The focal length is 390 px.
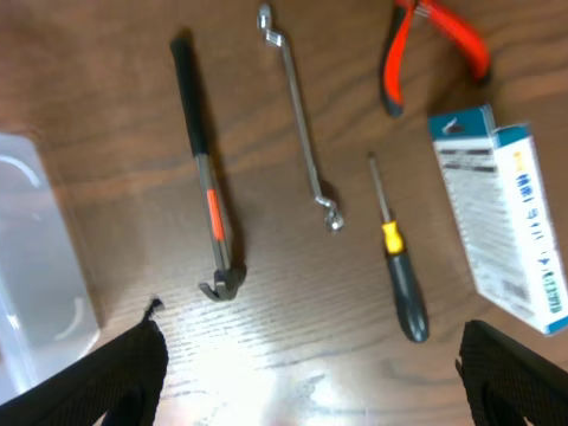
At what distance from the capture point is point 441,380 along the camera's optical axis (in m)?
0.32

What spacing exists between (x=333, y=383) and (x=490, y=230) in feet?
0.59

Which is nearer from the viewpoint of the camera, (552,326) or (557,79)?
(552,326)

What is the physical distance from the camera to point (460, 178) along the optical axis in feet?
0.86

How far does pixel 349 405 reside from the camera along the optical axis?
1.062 feet

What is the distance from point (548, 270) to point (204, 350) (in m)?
0.26

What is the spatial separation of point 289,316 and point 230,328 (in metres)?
0.05

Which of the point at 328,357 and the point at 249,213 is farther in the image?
the point at 328,357

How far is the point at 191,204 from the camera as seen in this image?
0.969ft

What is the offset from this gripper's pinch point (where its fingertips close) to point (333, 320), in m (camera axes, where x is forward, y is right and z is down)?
(0.216, 0.034, 0.053)

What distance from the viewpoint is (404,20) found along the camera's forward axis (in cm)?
25.8

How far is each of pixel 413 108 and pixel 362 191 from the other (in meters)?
0.07

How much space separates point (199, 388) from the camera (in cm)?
32.2

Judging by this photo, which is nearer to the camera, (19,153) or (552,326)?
(552,326)

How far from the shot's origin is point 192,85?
27.1 cm

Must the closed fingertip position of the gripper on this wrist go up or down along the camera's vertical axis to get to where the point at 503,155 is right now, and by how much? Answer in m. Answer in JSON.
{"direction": "up", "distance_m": 0.067}

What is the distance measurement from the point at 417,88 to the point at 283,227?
14.5 centimetres

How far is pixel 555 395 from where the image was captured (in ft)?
0.19

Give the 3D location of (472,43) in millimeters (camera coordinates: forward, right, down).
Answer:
(260, 133, -120)

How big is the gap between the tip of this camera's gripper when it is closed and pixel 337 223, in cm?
20.3

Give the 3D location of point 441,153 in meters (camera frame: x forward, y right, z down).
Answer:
(0.274, 0.116, -0.044)

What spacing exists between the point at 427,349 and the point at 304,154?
0.19m

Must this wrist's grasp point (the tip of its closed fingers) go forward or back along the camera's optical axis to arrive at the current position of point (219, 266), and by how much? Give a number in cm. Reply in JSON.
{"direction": "forward", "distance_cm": 17.5}

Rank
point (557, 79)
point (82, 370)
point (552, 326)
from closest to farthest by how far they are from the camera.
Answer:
1. point (82, 370)
2. point (552, 326)
3. point (557, 79)

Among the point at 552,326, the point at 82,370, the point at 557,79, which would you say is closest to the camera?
the point at 82,370

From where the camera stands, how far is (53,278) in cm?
30.6

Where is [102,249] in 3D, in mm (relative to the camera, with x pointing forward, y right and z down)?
(302, -138, 27)
